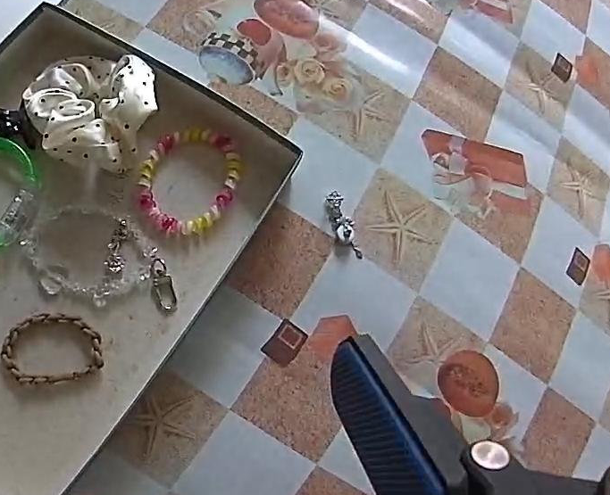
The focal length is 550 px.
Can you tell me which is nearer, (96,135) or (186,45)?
(96,135)

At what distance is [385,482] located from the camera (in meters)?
0.102

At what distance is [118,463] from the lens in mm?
306

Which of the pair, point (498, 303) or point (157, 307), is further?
point (498, 303)

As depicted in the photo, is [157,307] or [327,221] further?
[327,221]

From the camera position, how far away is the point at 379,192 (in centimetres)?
38.7

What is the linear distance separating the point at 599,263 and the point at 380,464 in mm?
397

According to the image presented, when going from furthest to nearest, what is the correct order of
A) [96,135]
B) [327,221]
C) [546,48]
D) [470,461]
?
1. [546,48]
2. [327,221]
3. [96,135]
4. [470,461]

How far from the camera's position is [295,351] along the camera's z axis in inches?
13.70

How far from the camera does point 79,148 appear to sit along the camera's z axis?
29.7 cm

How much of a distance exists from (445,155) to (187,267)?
21.0 cm

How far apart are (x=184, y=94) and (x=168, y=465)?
240mm

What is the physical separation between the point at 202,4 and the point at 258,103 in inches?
3.85

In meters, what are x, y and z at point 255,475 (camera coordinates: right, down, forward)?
(-0.023, 0.143, 0.324)

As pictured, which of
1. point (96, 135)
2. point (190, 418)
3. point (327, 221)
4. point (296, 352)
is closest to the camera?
point (96, 135)

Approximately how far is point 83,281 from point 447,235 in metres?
0.253

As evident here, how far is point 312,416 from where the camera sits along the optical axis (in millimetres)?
341

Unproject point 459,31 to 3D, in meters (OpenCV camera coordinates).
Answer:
(0.144, -0.178, 0.440)

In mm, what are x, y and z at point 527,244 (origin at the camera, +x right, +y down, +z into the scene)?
(176, 1, 406)

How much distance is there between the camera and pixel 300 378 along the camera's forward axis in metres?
0.344

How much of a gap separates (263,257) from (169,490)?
16.0 centimetres

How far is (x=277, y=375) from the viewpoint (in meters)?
0.342

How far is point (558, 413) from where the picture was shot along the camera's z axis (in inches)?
15.05
